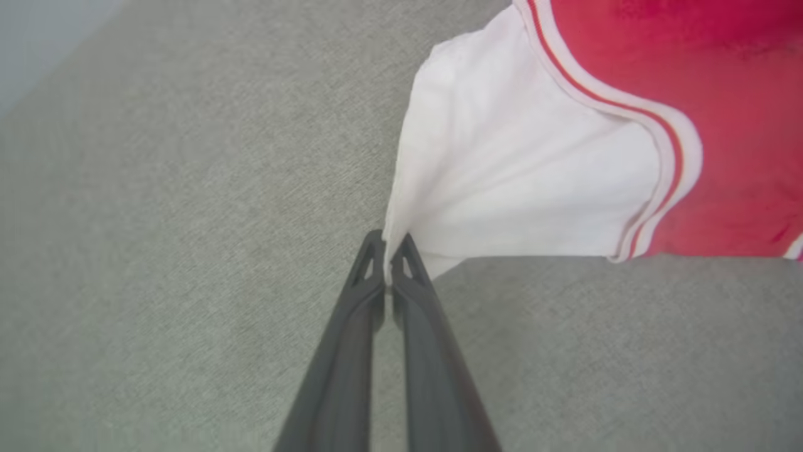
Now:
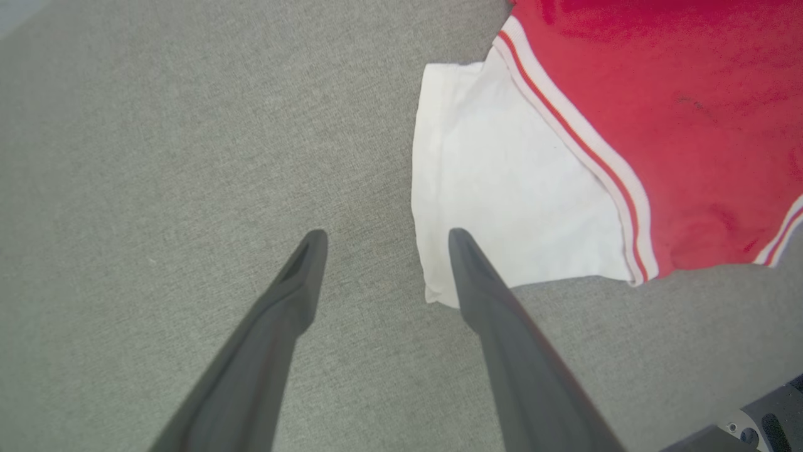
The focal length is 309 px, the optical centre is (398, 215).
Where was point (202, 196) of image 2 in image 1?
[142, 345]
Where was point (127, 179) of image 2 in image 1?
[67, 335]
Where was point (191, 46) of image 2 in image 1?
[106, 175]
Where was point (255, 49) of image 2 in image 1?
[170, 166]
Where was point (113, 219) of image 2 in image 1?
[62, 381]
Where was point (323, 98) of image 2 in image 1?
[249, 211]
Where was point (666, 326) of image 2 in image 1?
[696, 398]
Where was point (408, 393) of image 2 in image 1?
out of view
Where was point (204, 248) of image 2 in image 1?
[155, 404]
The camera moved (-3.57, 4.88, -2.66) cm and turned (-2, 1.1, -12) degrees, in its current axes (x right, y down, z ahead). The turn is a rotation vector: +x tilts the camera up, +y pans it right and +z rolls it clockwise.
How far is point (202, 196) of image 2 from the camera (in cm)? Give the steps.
Same point in image 1: (142, 345)
Lens distortion: too large to triangulate
Depth: about 19.6 cm
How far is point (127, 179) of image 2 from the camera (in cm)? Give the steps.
Same point in image 1: (67, 335)
Lens distortion: too large to triangulate
Depth: about 20.5 cm
